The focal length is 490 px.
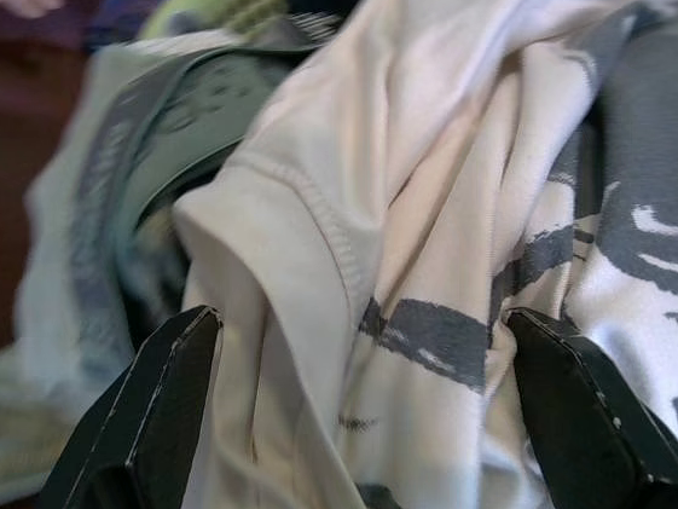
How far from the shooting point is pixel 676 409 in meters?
0.093

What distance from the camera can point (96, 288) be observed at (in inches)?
4.94

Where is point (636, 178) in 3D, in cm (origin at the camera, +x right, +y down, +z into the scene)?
(6.6, -1.7, 10.9)

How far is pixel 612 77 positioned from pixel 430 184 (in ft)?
0.180

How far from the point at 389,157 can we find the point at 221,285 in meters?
0.050

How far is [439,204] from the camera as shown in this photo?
116 mm

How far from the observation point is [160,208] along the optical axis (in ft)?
0.437

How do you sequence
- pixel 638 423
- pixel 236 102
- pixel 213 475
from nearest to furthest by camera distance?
pixel 638 423, pixel 213 475, pixel 236 102

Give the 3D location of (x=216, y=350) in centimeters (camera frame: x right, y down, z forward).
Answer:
(-2.6, 2.1, 10.6)

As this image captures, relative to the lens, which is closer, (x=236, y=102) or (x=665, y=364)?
(x=665, y=364)

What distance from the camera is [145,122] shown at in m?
0.147

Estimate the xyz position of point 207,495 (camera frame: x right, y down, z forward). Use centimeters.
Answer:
(-2.7, 4.9, 10.0)

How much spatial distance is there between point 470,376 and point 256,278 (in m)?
0.045

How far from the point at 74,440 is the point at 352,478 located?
49mm

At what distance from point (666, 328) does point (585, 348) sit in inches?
0.99

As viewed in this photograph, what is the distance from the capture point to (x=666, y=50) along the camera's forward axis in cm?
13.2

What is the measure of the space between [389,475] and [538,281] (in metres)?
0.052

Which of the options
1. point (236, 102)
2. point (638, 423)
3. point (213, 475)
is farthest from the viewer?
point (236, 102)

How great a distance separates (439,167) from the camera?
12.0cm

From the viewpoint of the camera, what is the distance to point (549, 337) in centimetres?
9.2

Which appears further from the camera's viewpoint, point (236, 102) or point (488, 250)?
point (236, 102)

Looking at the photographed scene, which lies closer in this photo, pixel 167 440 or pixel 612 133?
pixel 167 440

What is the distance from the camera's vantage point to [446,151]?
4.79 inches
